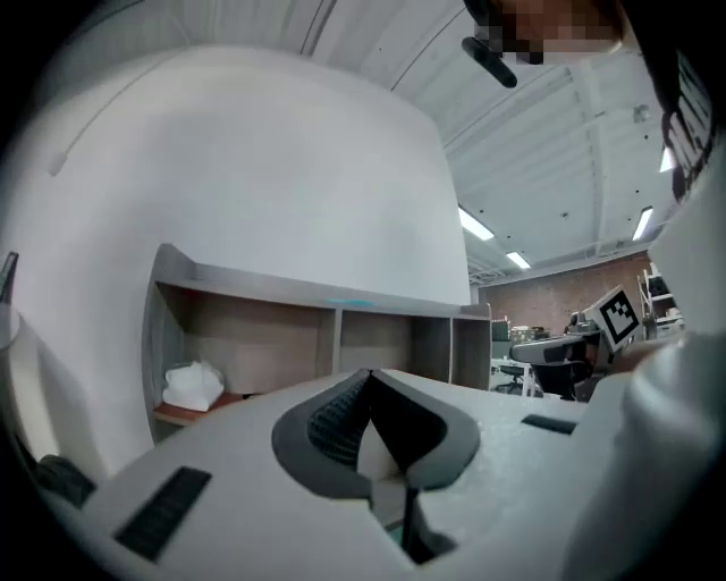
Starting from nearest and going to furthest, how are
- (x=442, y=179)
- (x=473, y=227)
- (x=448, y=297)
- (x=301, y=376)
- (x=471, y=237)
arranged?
(x=301, y=376) → (x=448, y=297) → (x=442, y=179) → (x=473, y=227) → (x=471, y=237)

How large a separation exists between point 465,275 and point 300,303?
722mm

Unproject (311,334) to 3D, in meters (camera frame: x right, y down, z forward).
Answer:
(-0.125, 0.106, 0.376)

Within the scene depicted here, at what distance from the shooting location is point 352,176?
0.496 meters

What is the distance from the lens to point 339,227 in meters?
0.448

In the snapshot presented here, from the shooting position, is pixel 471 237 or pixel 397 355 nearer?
pixel 397 355

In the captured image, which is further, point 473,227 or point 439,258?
point 473,227

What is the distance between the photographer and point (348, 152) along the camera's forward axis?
1.662ft

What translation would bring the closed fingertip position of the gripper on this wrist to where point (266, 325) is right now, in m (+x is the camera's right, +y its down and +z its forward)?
(-0.222, 0.026, 0.223)

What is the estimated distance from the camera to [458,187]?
5.734 ft

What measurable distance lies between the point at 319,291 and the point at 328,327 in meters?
0.114

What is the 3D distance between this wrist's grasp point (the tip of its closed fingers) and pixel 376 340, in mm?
354

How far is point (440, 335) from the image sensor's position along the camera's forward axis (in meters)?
0.434

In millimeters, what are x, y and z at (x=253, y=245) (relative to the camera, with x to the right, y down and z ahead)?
(-253, -96, 340)

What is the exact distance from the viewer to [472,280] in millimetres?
4571

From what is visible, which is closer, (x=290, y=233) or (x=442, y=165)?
(x=290, y=233)

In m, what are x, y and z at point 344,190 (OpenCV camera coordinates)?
(-0.065, -0.297, 0.473)

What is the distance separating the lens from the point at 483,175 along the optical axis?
148.8 centimetres

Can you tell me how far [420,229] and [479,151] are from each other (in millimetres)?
1578

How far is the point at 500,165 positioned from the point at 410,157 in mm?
1545

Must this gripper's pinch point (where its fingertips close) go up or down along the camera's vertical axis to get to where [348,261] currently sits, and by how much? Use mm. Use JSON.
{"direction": "up", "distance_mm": 124}

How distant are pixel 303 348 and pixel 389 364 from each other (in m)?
0.242

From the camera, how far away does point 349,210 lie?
0.472 metres

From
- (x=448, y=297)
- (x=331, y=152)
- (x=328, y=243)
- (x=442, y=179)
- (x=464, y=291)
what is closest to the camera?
(x=328, y=243)

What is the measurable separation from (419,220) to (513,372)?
3.206 m

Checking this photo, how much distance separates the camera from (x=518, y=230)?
2325mm

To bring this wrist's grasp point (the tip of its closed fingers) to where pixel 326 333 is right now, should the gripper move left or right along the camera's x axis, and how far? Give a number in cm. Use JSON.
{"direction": "left", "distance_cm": 8.5}
